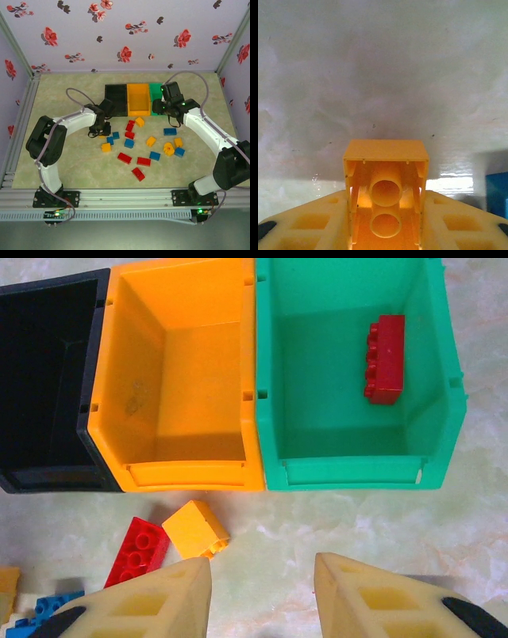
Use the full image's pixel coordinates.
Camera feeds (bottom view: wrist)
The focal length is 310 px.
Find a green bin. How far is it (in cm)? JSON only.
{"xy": [349, 473], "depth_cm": 21.5}
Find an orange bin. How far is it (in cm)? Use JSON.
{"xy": [191, 377], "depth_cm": 29.9}
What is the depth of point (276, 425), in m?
0.211
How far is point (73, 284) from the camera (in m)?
0.257
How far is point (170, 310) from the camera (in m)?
0.285
